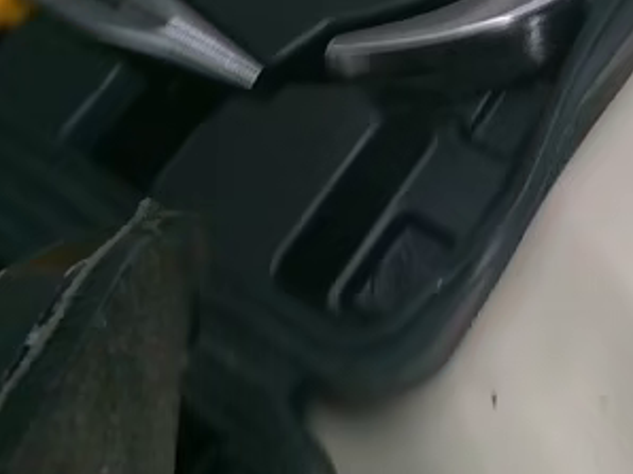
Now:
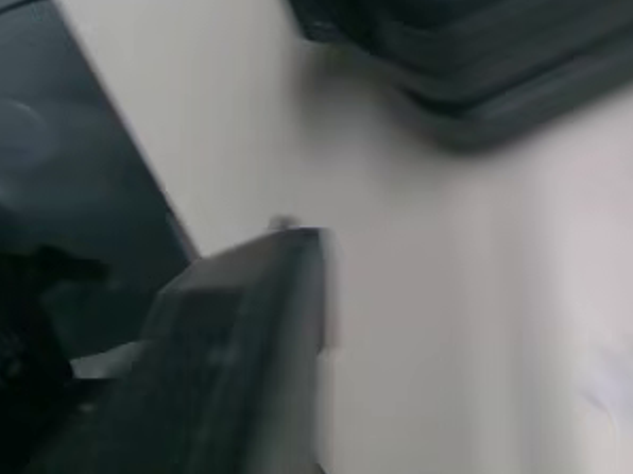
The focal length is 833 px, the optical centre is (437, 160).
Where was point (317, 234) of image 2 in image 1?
on the gripper
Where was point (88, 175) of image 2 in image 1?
out of view
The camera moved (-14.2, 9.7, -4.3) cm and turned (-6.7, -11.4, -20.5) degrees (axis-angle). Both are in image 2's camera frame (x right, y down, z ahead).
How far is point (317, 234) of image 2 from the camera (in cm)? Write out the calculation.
In image 1: it moves with the camera, so can't triangulate
Estimated depth ≈ 9.7 cm
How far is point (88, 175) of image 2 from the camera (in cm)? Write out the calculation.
In image 1: out of view, so can't triangulate
Estimated depth ≈ 44.8 cm
